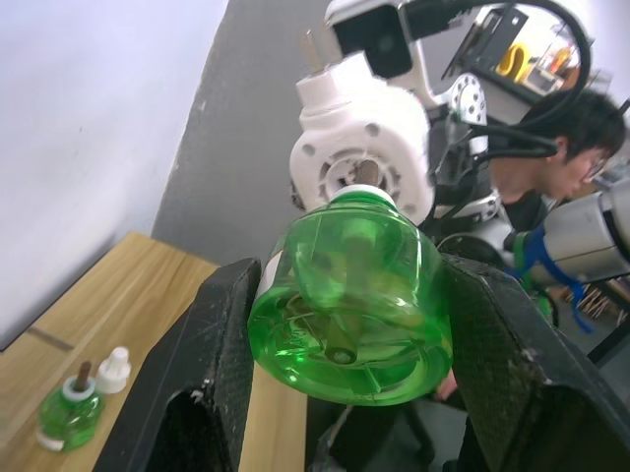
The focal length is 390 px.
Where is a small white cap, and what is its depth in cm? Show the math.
Location: (113, 366)
Endpoints: (106, 395), (122, 346)
Span in the image = √((122 - 106)² + (395 - 346)²) = 52 px
Physical span ≈ 4.4 cm
Depth = focal length × physical span / span in the image = 390 × 4.4 / 52 = 33.0 cm
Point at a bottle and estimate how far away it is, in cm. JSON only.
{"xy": [350, 295], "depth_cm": 7.3}
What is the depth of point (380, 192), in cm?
10.9
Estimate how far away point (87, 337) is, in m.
0.384
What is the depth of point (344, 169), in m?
0.153
